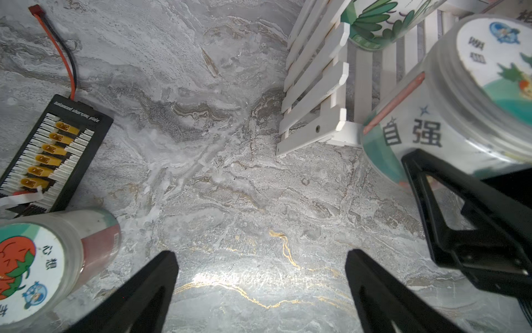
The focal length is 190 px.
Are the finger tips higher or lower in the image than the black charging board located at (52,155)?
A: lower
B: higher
A: lower
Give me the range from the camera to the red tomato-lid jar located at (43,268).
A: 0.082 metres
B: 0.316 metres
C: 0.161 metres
C: 0.161 metres
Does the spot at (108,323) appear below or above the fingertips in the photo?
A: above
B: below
B: below
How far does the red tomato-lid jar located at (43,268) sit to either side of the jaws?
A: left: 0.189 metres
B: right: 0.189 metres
A: left: 0.189 metres
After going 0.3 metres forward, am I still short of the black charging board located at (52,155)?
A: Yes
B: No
B: No
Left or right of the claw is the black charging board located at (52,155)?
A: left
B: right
A: left
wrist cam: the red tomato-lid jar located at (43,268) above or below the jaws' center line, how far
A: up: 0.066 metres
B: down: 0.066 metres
B: down: 0.066 metres
